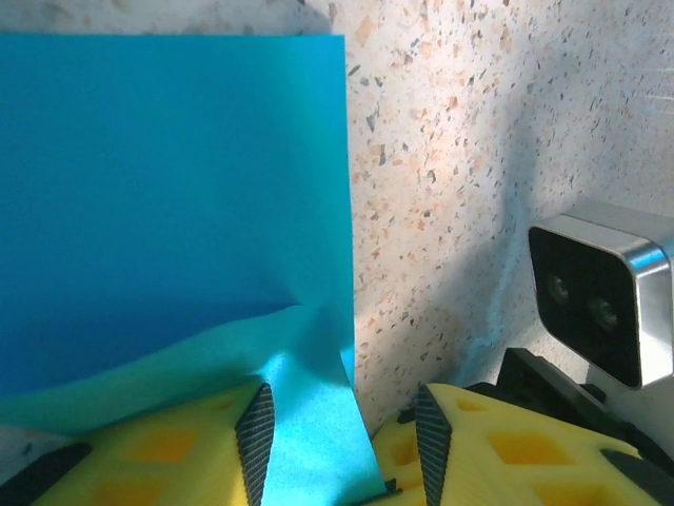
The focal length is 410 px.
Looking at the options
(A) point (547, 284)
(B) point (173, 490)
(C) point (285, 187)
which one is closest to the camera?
(B) point (173, 490)

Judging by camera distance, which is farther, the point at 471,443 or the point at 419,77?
the point at 419,77

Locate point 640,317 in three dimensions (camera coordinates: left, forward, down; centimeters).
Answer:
(-7.4, 9.9, 1.6)

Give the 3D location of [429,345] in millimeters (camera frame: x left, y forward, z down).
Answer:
(-32, 143, 32)

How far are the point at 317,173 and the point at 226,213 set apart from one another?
20 millimetres

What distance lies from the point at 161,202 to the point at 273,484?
77mm

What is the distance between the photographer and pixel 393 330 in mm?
123

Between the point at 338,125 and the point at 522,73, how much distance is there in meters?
0.080

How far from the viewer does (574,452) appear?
6.1 centimetres

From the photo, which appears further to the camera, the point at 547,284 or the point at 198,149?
the point at 547,284

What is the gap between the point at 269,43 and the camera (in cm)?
6.5

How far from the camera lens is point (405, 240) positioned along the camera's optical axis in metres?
0.112

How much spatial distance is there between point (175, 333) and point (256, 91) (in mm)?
42

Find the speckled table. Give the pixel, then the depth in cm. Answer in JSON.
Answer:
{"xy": [474, 127], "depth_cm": 11.7}

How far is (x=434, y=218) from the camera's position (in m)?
0.118

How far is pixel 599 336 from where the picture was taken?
4.51 inches

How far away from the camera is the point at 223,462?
62mm

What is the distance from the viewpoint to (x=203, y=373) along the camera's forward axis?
7.5cm
